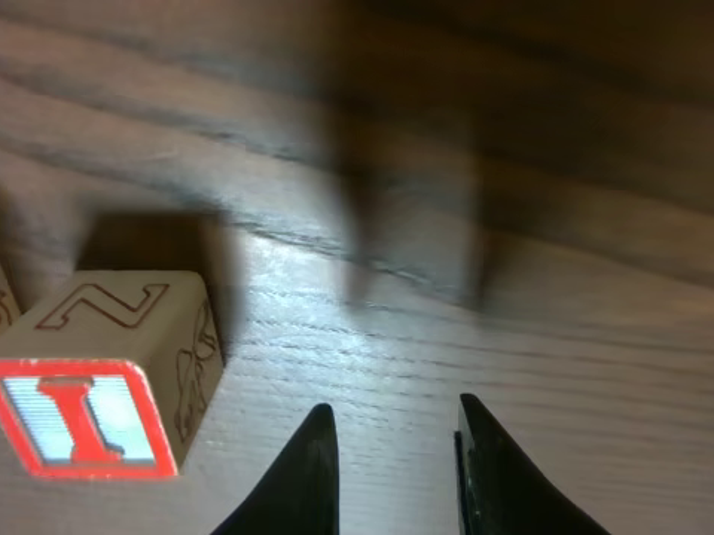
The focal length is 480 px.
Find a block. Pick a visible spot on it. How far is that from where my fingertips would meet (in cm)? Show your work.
Where the fingertips would meet: pixel (382, 442), depth ~ 9.5 cm
Block: pixel (98, 373), depth ~ 8.1 cm
Ahead = object depth - fingertip depth = 8.1 - 9.5 = -1.4 cm
Right of the fingertips ~ -4.8 cm
Down from the fingertips ~ -1.7 cm
Straight-line distance = sqrt(ahead**2 + right**2 + down**2) = sqrt((-1.4)**2 + (-4.8)**2 + (-1.7)**2) = 5.3 cm
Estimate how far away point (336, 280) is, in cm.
10.5
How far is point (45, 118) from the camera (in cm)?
9.0
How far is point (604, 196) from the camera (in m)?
0.095
